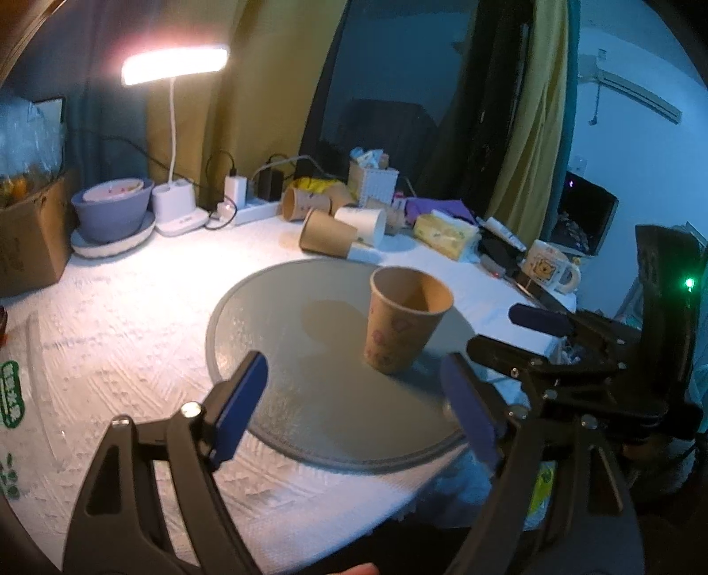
<question>Could you estimate how far point (425, 97) is from the camera?</question>
<answer>79.5 cm or so.</answer>
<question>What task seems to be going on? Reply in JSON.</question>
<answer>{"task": "picking up a paper cup with a gripper"}</answer>
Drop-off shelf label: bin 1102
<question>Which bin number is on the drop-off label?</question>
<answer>The drop-off label says bin 1102.</answer>
<question>Let me know the depth of point (405, 60).</question>
<answer>63.2 cm.</answer>
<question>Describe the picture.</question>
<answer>A pair of black gripper jaws reaches toward a paper cup on a round grey mat, on a table with a white cloth, a lit lamp and assorted items.</answer>
<question>Distance, the brown paper cup at (405, 321) to the round grey mat at (283, 354)?</question>
<answer>They're about 11.8 cm apart.</answer>
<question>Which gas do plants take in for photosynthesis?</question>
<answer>Carbon dioxide</answer>
<question>How far back from the lens is the round grey mat at (283, 354)?</question>
<answer>Its depth is about 24.3 cm.</answer>
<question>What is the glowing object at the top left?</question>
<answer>It is a white desk lamp that is switched on.</answer>
